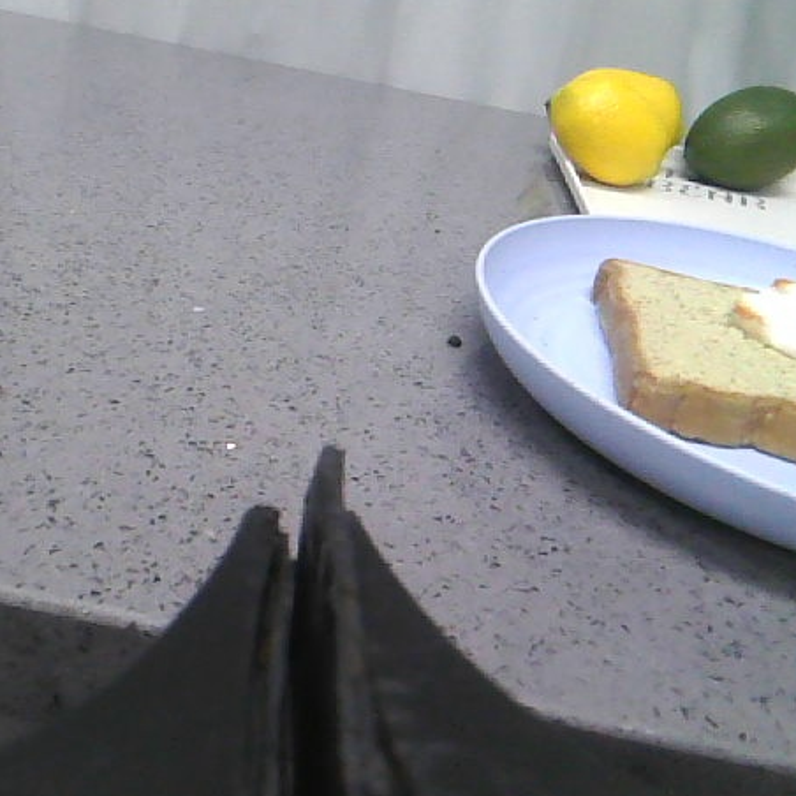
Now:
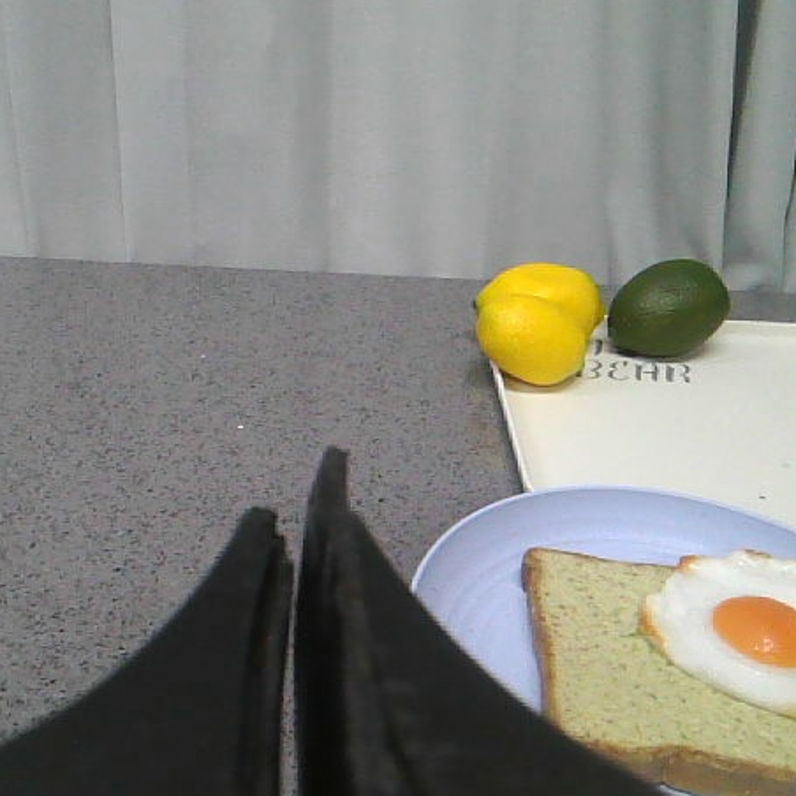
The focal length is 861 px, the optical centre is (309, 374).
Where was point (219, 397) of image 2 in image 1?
[266, 141]
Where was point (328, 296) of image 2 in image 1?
[384, 101]
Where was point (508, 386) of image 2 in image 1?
[576, 174]
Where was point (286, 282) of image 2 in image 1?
[339, 86]
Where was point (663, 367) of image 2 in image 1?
[736, 196]
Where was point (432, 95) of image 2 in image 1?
out of view
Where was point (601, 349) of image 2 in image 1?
[672, 175]
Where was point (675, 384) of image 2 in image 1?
[749, 209]
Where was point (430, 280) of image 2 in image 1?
[491, 110]
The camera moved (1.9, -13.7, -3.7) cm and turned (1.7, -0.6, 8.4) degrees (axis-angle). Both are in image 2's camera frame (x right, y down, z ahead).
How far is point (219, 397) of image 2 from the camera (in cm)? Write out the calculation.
Same point in image 1: (266, 141)
Lens distortion: small
Corrected for the turn = (266, 141) rotated by (-1.7, 0.6, -8.4) degrees = (244, 176)
Shift in y = 176 - 397 = -221 px
Pixels from centre = 176 - 374 = -198 px
Depth = (focal length * move down - pixels from centre * move ahead) / shift = (861 * (-13.7) - (-198) * (-3.7)) / (-221) = (-11795.7 - 732.6) / (-221) = -12528.3 / (-221) = 56.7 cm
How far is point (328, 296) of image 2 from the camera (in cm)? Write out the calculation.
Same point in image 1: (384, 101)
Lens distortion: small
Corrected for the turn = (384, 101) rotated by (-1.7, 0.6, -8.4) degrees = (354, 120)
Shift in y = 120 - 296 = -176 px
Pixels from centre = 120 - 374 = -254 px
Depth = (focal length * move down - pixels from centre * move ahead) / shift = (861 * (-13.7) - (-254) * (-3.7)) / (-176) = (-11795.7 - 939.8) / (-176) = -12735.5 / (-176) = 72.4 cm
